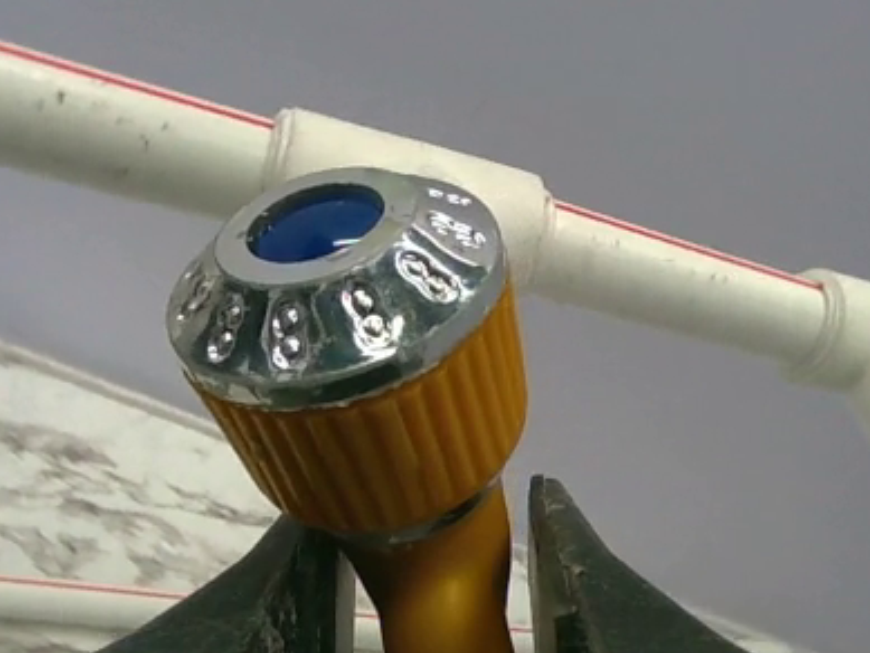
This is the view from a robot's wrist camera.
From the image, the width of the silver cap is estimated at 4cm.
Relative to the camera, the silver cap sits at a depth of 9cm.
